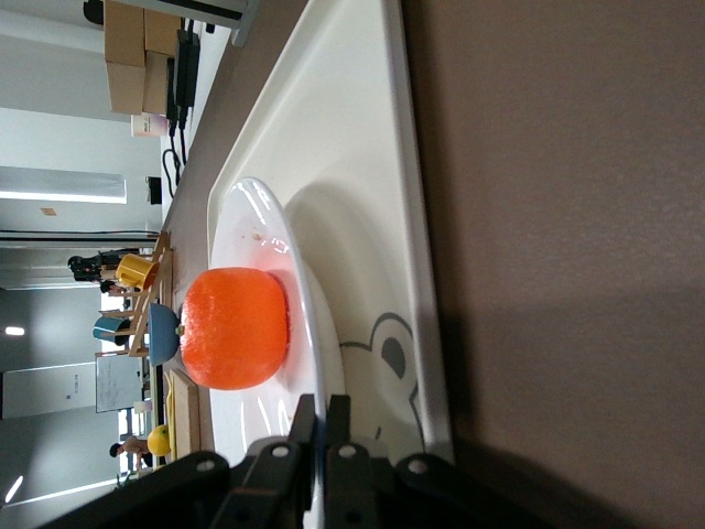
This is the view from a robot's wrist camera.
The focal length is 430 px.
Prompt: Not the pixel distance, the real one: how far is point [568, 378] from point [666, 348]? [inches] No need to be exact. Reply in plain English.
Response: Close to 1 inch.

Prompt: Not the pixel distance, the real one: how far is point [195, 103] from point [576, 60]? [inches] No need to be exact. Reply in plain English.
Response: Close to 27 inches.

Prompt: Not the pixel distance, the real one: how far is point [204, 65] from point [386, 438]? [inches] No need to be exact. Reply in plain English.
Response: Close to 24 inches.

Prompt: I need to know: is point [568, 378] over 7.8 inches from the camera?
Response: No.

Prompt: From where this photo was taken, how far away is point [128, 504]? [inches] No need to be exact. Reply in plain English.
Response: Approximately 4 inches.

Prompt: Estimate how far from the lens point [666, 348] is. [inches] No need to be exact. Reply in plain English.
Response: The camera is 3 inches from point [666, 348].

